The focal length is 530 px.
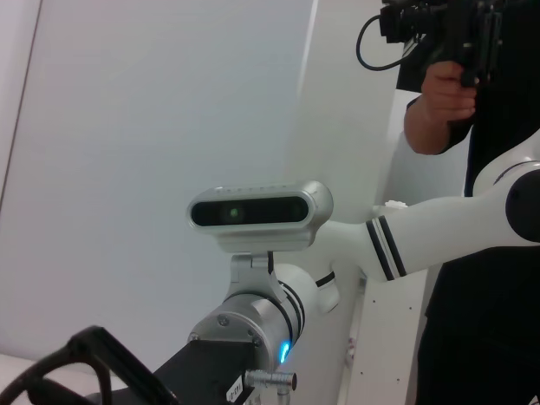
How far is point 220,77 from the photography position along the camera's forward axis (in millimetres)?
753

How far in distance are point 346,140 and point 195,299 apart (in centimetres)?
124.7

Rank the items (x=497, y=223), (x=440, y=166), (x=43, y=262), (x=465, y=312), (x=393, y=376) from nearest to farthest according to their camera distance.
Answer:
(x=497, y=223)
(x=43, y=262)
(x=465, y=312)
(x=393, y=376)
(x=440, y=166)

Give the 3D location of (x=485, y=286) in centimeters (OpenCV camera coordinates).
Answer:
(35.7, 14.0, 88.8)

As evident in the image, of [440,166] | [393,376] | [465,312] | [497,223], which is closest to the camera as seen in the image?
[497,223]

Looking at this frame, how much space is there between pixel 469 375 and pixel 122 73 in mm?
758

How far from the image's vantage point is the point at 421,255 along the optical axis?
52.1 cm

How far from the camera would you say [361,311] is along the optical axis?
1.810 meters

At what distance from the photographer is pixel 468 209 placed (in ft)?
1.646

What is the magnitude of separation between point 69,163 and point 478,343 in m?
0.717

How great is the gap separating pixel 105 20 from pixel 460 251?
22.36 inches

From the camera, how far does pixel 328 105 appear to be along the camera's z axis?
1855 millimetres

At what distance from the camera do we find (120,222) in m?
0.743

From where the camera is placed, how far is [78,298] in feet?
2.435

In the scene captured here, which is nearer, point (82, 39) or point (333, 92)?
point (82, 39)

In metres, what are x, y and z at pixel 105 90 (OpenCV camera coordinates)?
(-0.233, -0.158, 0.747)

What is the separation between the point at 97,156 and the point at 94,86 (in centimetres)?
10.0

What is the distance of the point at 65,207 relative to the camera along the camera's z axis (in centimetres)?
74.1

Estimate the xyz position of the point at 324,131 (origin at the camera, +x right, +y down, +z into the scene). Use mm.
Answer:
(192, -250, 1859)

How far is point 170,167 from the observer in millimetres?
748

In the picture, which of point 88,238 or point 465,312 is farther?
point 465,312

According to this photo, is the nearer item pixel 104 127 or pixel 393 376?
pixel 104 127

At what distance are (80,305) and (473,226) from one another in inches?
20.93
